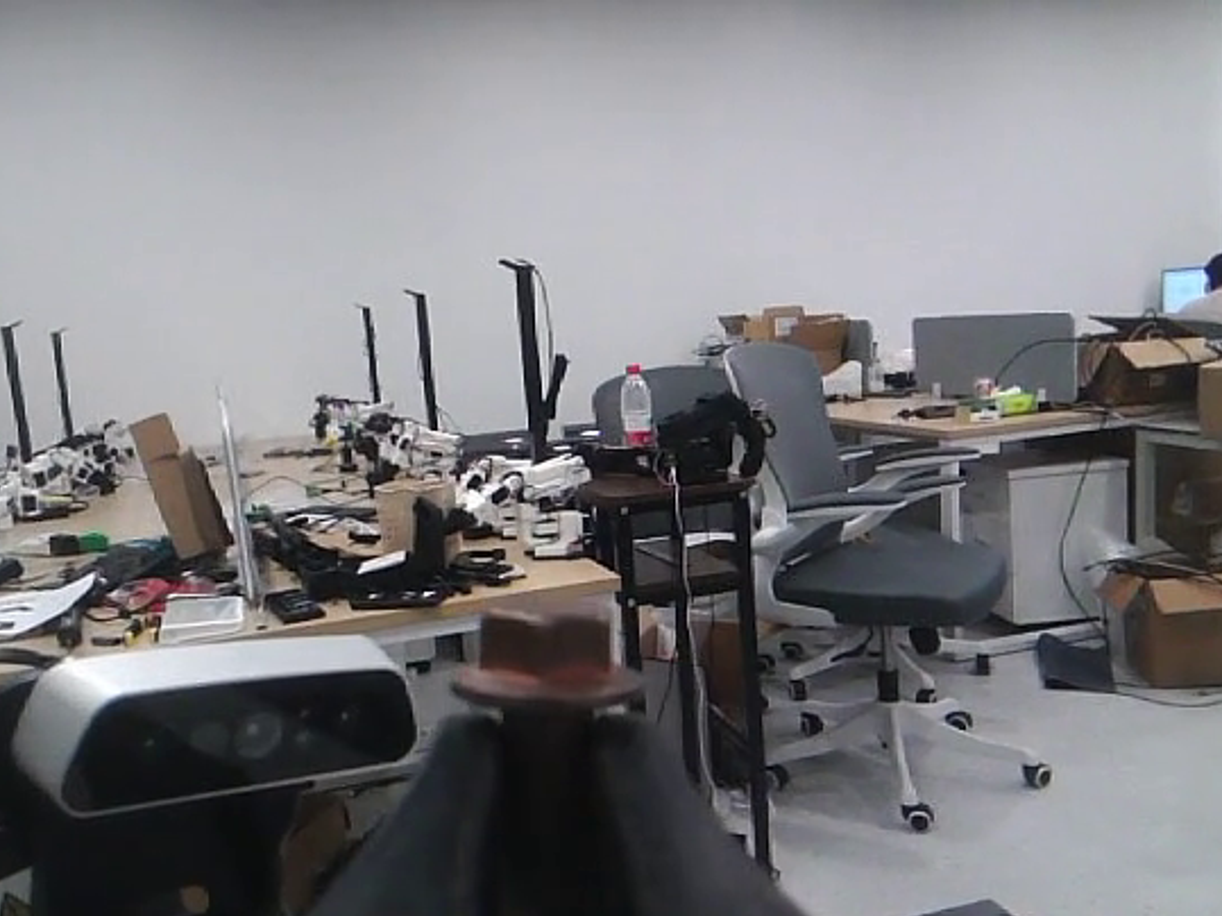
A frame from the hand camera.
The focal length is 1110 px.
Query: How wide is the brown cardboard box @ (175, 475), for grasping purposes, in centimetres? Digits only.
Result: 10.6
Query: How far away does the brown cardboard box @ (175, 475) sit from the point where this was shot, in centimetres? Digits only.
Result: 213.6
